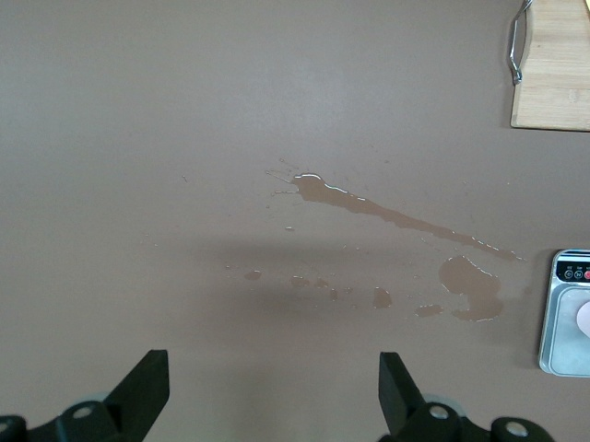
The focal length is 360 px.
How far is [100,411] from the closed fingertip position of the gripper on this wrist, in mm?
77

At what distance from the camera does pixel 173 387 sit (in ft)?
2.00

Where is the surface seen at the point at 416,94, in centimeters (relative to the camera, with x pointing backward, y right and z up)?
(-51.9, 17.3, 19.1)

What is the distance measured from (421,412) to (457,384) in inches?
22.84

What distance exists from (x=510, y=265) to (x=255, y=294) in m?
0.41

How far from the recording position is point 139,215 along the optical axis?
22.12 inches

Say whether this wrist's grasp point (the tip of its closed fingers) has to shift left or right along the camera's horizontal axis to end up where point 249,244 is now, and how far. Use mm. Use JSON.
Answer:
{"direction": "left", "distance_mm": 66}

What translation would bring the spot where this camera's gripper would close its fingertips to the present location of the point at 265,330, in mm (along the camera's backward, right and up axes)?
(-424, -44, -111)

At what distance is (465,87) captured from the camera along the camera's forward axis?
51.5 cm

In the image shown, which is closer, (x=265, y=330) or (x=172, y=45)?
(x=172, y=45)

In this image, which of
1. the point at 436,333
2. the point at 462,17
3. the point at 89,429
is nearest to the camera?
the point at 89,429

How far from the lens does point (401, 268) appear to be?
564mm

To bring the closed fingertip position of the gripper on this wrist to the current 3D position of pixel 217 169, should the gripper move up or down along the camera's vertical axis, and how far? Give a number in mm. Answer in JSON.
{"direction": "up", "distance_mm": 147}

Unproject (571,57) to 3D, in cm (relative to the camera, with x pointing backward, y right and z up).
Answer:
(-49.5, 38.1, 23.4)

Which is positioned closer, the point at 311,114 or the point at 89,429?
the point at 89,429

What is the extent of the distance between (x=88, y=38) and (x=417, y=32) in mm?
476

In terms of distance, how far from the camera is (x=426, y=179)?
21.24 inches

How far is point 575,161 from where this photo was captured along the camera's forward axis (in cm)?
52.8

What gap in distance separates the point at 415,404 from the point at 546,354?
1.914 feet

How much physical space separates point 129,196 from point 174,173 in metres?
0.08

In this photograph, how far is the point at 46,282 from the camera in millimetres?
585

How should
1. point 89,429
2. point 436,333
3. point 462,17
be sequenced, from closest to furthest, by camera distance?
point 89,429, point 462,17, point 436,333

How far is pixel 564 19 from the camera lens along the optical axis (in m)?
0.49

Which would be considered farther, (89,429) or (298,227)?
(298,227)

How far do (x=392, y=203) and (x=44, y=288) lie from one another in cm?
58.3

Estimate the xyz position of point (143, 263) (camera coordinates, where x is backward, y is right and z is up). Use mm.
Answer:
(-575, -250, -63)

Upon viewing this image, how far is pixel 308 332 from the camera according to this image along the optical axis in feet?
1.92
